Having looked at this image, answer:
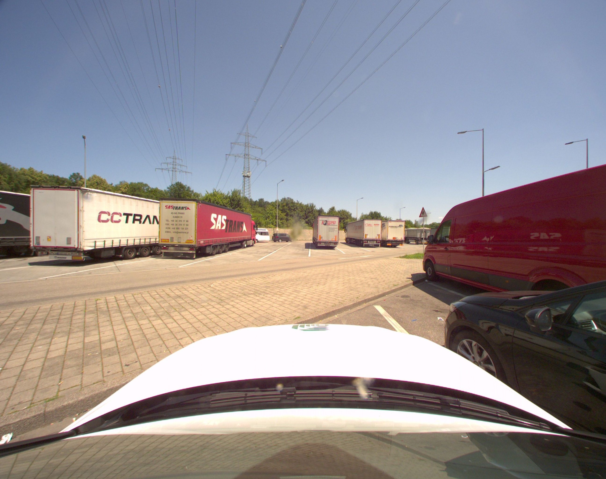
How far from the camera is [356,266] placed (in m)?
10.7

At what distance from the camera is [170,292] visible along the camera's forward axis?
19.0ft

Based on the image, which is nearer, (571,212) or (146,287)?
(571,212)

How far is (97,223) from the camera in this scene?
12287mm

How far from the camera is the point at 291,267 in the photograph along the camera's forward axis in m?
11.4

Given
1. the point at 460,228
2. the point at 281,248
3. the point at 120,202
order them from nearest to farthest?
the point at 460,228 < the point at 120,202 < the point at 281,248

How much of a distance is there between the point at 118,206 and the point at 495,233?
1778 cm

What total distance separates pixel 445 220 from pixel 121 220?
55.9ft

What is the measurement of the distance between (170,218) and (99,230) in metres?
3.58

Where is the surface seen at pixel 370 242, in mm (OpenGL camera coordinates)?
(8971, -650, -32155)

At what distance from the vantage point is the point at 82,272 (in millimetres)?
10338

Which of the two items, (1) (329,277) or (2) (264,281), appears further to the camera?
(1) (329,277)

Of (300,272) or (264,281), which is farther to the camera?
(300,272)

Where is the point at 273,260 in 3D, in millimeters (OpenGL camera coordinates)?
(-2346, -1530, -15724)

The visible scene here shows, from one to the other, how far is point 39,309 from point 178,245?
11326mm

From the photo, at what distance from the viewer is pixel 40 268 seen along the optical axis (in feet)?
36.5

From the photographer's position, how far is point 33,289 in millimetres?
6893

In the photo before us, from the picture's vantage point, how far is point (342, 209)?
73.0 metres

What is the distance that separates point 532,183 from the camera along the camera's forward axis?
418cm

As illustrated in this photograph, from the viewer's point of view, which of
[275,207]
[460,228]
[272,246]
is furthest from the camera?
[275,207]

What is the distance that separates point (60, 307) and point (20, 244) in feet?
52.4

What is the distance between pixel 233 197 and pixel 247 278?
4023 centimetres

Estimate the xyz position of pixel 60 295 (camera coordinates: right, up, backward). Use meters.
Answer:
(-6.54, -1.50, -6.01)
